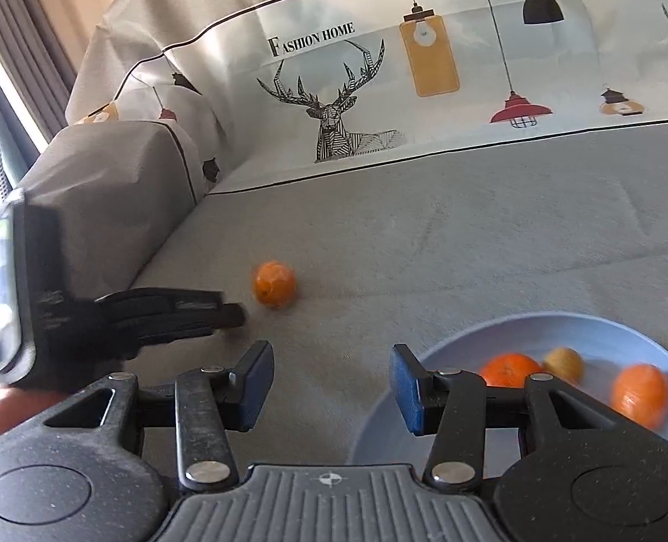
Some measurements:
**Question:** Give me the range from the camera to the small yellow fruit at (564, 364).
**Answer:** 20.2cm

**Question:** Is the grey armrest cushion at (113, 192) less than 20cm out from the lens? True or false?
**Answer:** False

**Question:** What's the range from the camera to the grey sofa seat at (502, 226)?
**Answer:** 33.6cm

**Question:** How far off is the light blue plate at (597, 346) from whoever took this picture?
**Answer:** 20.8cm

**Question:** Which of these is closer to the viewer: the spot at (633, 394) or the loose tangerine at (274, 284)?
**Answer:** The spot at (633, 394)

